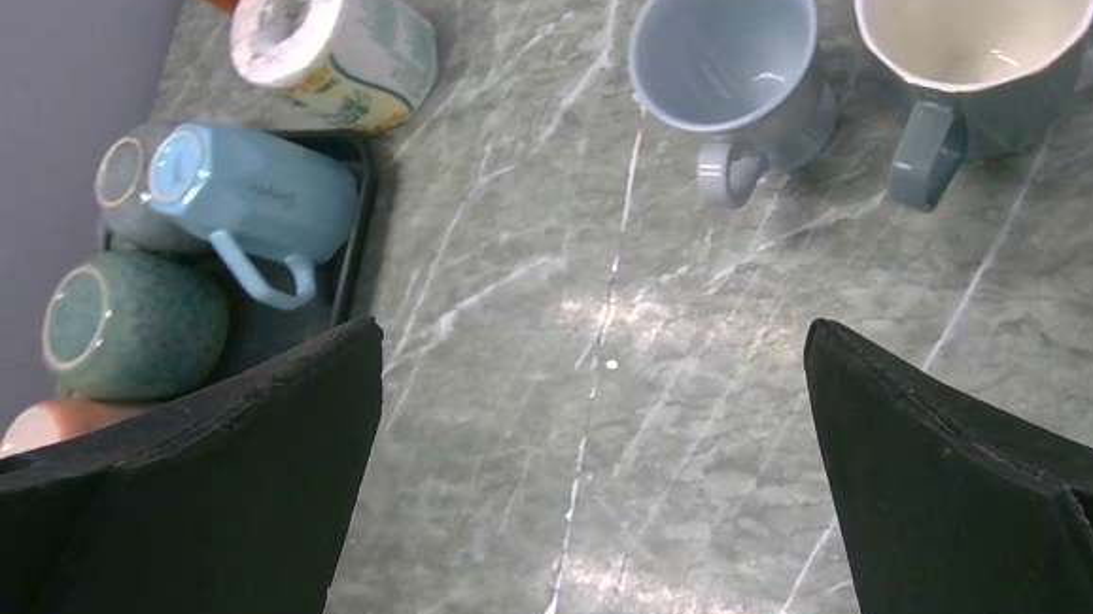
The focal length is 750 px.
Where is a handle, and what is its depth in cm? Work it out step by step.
Position in the image: (931, 150)
Opposite edges: (907, 205), (949, 106)
Size in the image = sqrt((949 - 907)^2 + (205 - 106)^2) = 108 px
Physical size: about 3.9 cm
Distance = focal length * physical size / size in the image = 750 * 3.9 / 108 = 27.1 cm
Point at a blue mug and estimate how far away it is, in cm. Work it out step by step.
Position in the image: (237, 187)
Opposite edges: (217, 253), (283, 140)
Size in the image = sqrt((283 - 217)^2 + (253 - 140)^2) = 131 px
Physical size: about 8.3 cm
Distance = focal length * physical size / size in the image = 750 * 8.3 / 131 = 47.5 cm
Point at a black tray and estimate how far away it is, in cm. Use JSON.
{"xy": [267, 333], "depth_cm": 54.1}
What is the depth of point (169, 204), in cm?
44.5
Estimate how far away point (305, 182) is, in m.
0.491
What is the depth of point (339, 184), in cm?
51.6
